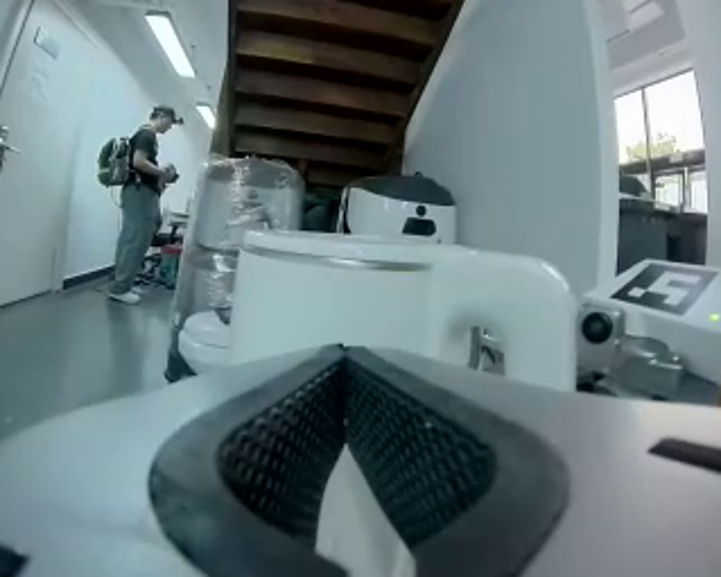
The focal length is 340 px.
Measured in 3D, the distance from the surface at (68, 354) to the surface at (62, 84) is 6.3 ft.
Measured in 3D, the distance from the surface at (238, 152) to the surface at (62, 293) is 6.1 ft.
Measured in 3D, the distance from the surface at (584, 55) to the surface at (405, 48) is 3.9 ft.
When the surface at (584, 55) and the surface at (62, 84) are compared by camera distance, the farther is the surface at (62, 84).
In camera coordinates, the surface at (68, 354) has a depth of 5.1 ft.
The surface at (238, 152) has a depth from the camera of 7.8 ft.
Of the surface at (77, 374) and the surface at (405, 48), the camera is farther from the surface at (405, 48).
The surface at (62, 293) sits 7.4 ft from the camera.
